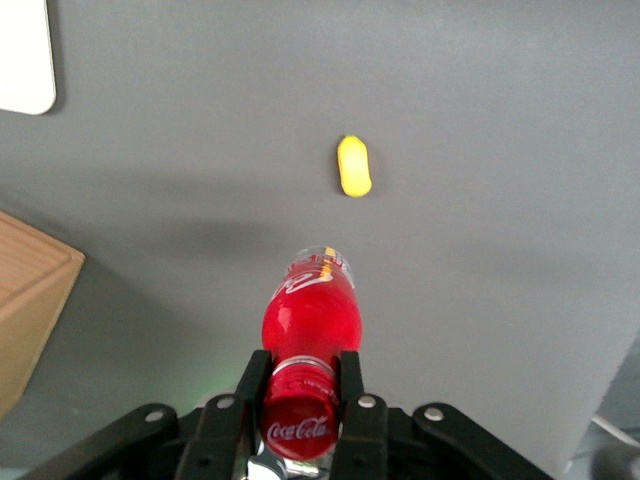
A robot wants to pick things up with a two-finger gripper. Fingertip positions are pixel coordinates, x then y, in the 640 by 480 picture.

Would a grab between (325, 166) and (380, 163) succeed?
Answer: Yes

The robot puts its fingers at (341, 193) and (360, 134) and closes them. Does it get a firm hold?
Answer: Yes

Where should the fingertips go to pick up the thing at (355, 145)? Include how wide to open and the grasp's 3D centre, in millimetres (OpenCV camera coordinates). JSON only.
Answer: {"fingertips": [[332, 168], [373, 162]], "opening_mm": 59, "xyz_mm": [40, -108, 555]}

